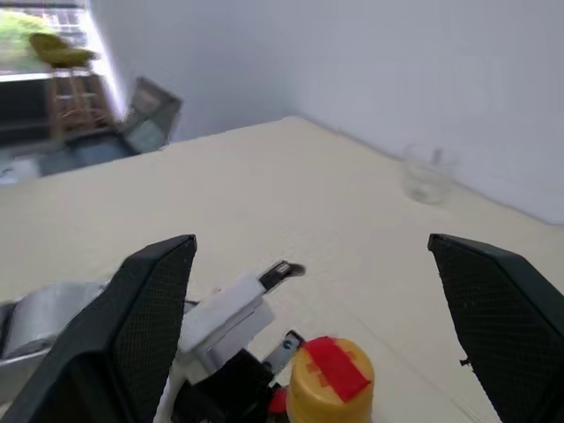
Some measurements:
The distance between the camera and the spot at pixel (x=515, y=316) comes out to 7 centimetres.
Measured point to point, the yellow cap located at (x=330, y=384) and the spot at pixel (x=465, y=316) are 8 centimetres apart.
From the viewpoint of this photo, the yellow cap located at (x=330, y=384) is 14 centimetres away.
Comparing the spot at pixel (x=170, y=249) and the spot at pixel (x=301, y=381), the more distant object is the spot at pixel (x=301, y=381).
Comparing how far the spot at pixel (x=465, y=316) and the spot at pixel (x=435, y=225) are from the camera, the farther is the spot at pixel (x=435, y=225).
The spot at pixel (x=531, y=288) is at a depth of 7 centimetres.
The spot at pixel (x=177, y=300) is at a depth of 9 centimetres.
